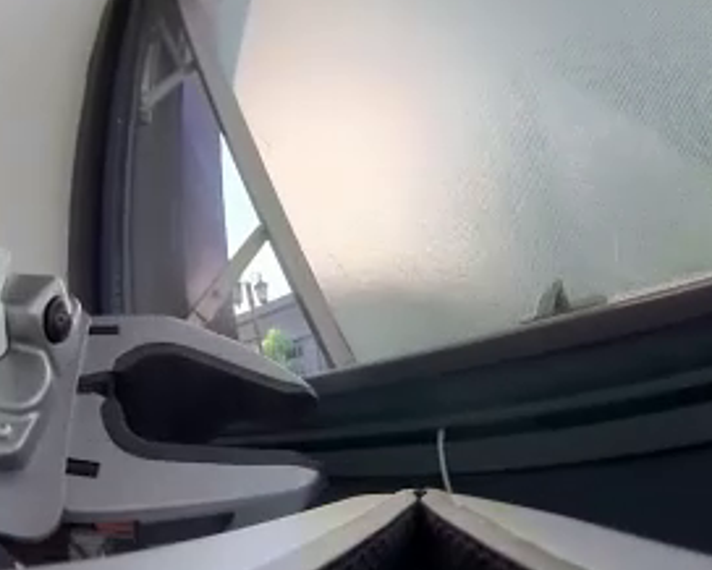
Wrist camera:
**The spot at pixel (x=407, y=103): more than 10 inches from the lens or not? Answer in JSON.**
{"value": true}

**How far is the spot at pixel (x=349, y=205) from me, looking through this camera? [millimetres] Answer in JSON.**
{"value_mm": 615}

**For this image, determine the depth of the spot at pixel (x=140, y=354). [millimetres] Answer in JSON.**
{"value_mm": 167}

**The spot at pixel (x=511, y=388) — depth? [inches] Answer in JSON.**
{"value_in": 6.2}

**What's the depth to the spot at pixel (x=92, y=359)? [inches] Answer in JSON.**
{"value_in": 6.0}

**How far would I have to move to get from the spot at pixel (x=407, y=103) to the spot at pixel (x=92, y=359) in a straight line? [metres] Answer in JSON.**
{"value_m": 0.496}

